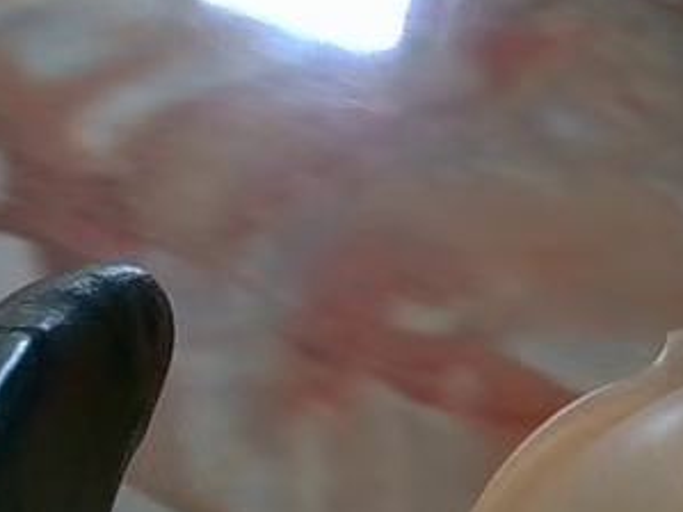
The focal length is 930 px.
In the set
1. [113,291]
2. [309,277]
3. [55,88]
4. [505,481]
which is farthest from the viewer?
[55,88]

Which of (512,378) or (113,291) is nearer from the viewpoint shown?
(113,291)

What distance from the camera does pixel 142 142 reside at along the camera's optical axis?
200 millimetres

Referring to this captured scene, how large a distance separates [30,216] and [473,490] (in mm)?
101

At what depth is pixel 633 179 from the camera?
210mm

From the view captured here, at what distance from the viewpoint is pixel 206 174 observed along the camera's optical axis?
0.196m

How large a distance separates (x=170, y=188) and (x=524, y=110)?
0.286 ft

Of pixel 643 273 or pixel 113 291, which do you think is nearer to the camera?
pixel 113 291

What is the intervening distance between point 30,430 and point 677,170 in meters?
0.180

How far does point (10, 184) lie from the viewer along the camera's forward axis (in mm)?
189

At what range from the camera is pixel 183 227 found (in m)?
0.186

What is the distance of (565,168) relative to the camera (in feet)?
0.688

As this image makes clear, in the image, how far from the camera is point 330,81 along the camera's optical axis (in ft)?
0.719

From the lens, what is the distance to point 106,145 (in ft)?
0.650

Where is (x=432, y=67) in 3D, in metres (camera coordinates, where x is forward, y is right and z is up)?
(0.226, 0.023, 0.047)

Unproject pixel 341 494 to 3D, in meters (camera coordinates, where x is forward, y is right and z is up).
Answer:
(0.155, 0.000, -0.040)

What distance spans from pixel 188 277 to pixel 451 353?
53mm

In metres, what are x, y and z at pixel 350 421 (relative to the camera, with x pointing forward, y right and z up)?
(0.164, 0.002, -0.029)

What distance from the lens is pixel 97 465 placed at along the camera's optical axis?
0.278 feet

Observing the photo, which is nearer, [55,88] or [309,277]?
[309,277]

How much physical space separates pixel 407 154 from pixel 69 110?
75 mm

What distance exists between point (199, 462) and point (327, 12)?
0.127m

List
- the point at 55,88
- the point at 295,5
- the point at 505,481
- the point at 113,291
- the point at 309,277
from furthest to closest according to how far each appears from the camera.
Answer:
1. the point at 295,5
2. the point at 55,88
3. the point at 309,277
4. the point at 505,481
5. the point at 113,291
